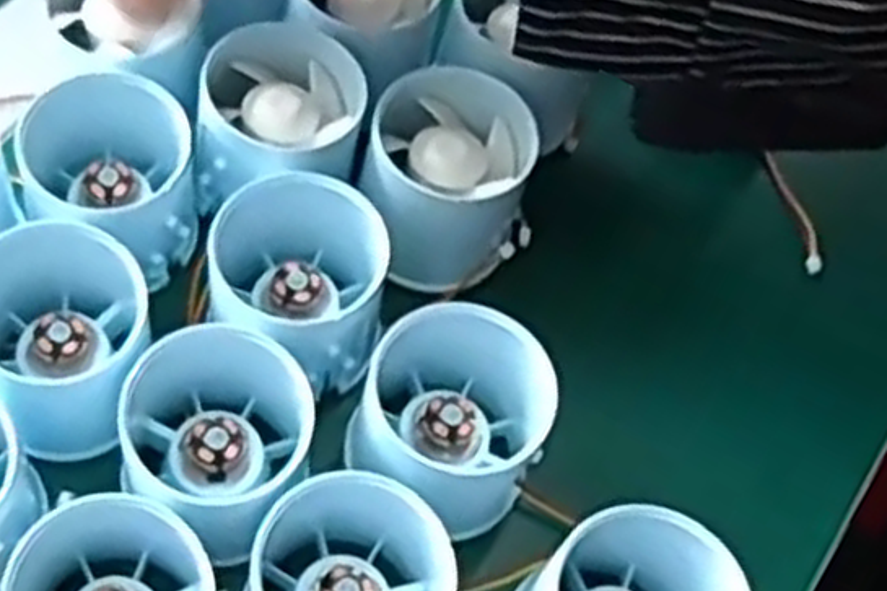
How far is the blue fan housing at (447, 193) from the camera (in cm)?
38.3
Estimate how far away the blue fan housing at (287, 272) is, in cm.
36.1
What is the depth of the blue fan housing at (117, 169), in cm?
37.3
